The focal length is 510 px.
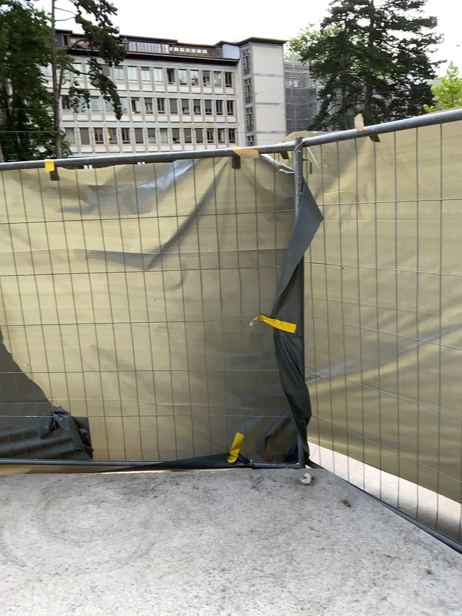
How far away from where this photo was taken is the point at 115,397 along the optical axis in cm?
325

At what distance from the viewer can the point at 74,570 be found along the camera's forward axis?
215 centimetres

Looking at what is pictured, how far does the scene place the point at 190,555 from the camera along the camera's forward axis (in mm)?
2162

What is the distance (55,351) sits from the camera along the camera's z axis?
10.7 feet

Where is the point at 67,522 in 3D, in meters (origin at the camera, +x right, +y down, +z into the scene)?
(-0.80, 1.05, 2.49)

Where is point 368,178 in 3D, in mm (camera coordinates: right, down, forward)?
(669, -629, 2518)

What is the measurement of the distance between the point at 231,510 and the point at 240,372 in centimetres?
80

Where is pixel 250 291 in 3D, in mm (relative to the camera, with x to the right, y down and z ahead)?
(100, -82, 2795)

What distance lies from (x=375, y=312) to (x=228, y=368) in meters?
0.89

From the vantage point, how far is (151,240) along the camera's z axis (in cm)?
282

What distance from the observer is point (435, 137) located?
2.05 metres

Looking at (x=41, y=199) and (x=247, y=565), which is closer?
(x=247, y=565)

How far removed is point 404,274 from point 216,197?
3.43ft

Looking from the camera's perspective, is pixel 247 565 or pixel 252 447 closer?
pixel 247 565

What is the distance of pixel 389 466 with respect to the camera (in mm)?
2977

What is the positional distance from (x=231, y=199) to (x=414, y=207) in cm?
90

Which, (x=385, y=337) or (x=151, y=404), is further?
(x=151, y=404)

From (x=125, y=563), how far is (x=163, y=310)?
1.34m

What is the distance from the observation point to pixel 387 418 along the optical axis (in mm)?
2902

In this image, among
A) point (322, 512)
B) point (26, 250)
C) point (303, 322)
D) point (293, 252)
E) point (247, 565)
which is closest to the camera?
point (247, 565)

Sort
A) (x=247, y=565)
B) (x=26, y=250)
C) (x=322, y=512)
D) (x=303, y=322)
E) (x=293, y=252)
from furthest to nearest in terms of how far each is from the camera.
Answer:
(x=26, y=250) → (x=303, y=322) → (x=293, y=252) → (x=322, y=512) → (x=247, y=565)

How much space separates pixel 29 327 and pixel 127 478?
114 centimetres

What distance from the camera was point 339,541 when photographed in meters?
2.16
